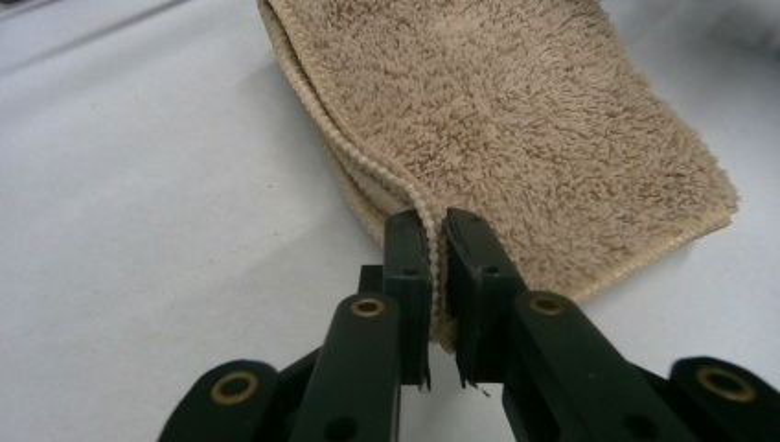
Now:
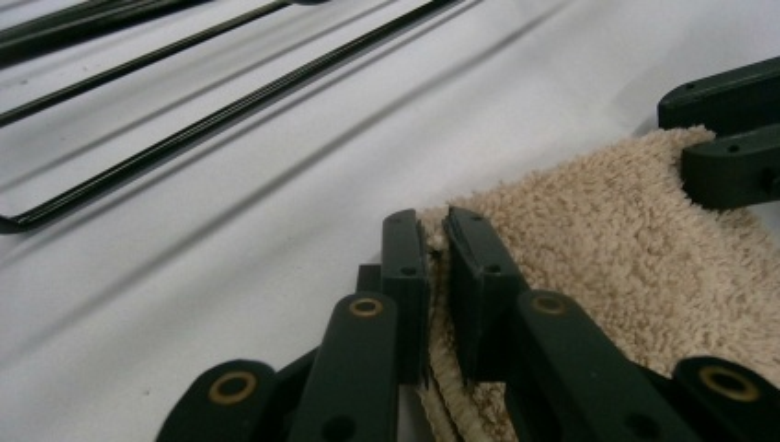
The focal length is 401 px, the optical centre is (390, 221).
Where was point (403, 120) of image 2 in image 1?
out of view
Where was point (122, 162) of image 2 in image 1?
out of view
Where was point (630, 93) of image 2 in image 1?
out of view
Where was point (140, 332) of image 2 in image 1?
[90, 73]
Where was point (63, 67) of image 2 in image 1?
out of view
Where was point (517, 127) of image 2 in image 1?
out of view
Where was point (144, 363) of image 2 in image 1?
[92, 91]
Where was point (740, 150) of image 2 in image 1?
out of view
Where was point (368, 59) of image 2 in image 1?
out of view
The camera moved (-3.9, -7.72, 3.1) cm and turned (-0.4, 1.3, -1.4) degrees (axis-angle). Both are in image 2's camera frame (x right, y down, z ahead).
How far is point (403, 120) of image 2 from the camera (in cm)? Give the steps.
In image 1: out of view, so can't triangulate
Estimated depth ≈ 13.2 cm
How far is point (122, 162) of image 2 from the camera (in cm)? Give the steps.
In image 1: out of view, so can't triangulate
Estimated depth ≈ 10.7 cm
